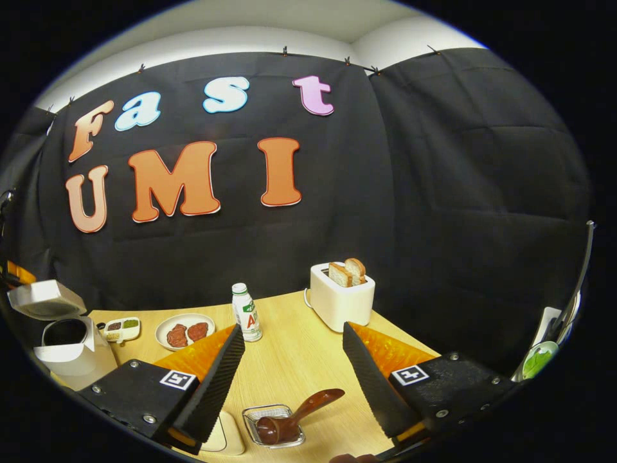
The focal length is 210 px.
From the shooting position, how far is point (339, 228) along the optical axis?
909mm

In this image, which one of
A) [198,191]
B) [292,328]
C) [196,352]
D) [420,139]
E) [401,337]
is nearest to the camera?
[196,352]

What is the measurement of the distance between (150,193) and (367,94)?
118.7 centimetres

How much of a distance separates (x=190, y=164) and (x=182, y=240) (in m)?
0.338

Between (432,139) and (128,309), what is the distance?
1648mm

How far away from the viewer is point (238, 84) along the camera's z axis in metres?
0.635

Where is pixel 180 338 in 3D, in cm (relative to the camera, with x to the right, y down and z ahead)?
(-37.0, 36.4, 44.8)

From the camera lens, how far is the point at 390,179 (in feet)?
3.204

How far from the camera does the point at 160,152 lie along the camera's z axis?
1.931 ft

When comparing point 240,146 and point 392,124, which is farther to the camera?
point 392,124

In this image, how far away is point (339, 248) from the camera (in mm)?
927

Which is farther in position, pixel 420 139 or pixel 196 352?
pixel 420 139

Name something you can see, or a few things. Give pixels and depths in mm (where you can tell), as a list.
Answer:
- rice cooker (69, 350)
- wire holder (292, 444)
- table (293, 366): 380 mm

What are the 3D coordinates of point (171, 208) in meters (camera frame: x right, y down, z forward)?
(-0.511, -0.104, 0.651)

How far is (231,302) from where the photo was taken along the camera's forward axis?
0.805 m

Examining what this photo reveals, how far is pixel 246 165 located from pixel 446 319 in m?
1.131

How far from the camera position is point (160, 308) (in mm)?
678

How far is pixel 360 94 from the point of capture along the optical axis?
0.844m
